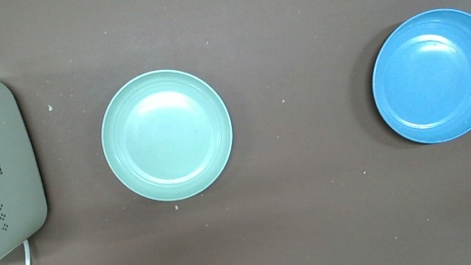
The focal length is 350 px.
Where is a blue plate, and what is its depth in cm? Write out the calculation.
Location: (426, 67)
Opposite edges: (425, 12), (425, 142)
Apparent span = 142 - 12 = 130 px
True span ~ 19.4 cm
Depth = focal length * true span / apparent span = 350 * 19.4 / 130 = 52.2 cm
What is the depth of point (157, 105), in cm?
54.0
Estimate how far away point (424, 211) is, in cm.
58.3
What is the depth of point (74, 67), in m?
0.536
